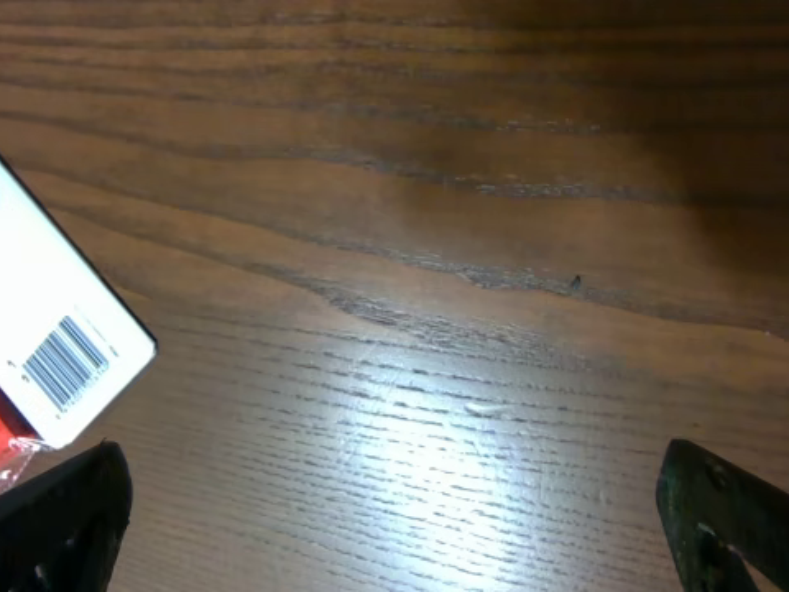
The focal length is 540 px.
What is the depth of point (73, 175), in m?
0.19
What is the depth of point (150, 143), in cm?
17.4
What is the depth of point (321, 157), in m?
0.16
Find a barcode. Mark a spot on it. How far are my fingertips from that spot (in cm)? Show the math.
Where the fingertips would meet: pixel (383, 489), depth ≈ 9.5 cm
Barcode: pixel (66, 362), depth ≈ 20.1 cm
Ahead = object depth − fingertip depth = 20.1 − 9.5 = 10.6 cm
Right of the fingertips ≈ -12.0 cm
Down from the fingertips ≈ -0.9 cm
Straight-line distance = √(ahead² + right² + down²) = √(10.6² + (-12.0)² + (-0.9)²) = 16.0 cm
